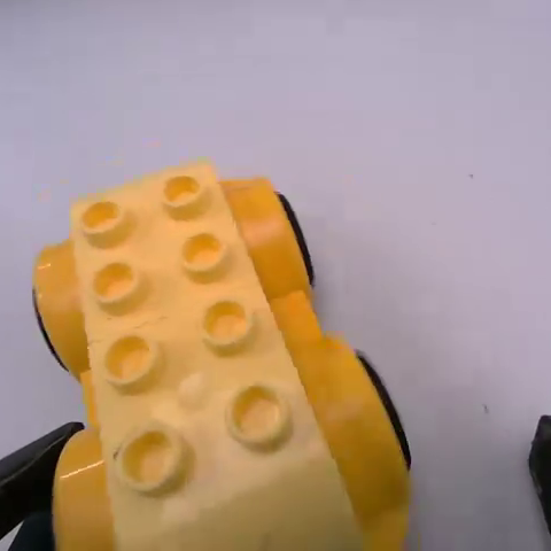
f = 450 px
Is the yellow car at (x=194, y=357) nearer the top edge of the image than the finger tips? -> yes
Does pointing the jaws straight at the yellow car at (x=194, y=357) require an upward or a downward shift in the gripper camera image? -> up
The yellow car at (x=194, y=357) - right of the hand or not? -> no
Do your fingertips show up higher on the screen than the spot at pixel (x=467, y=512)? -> yes
